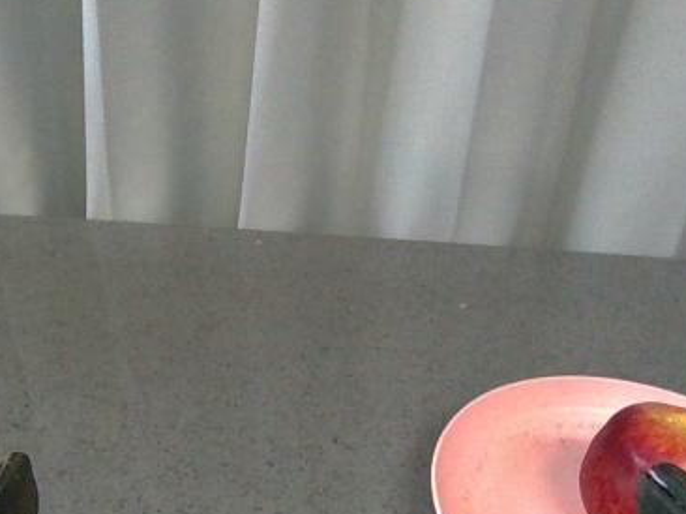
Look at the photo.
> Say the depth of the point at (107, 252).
26.6 inches
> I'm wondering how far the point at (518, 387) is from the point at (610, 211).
11.9 inches
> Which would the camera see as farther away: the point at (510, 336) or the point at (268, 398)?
the point at (510, 336)
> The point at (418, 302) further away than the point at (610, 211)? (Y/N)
N
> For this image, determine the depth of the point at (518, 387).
19.0 inches
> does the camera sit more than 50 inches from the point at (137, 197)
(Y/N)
N
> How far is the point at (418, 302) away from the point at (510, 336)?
3.2 inches
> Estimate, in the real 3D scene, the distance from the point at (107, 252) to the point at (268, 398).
10.5 inches
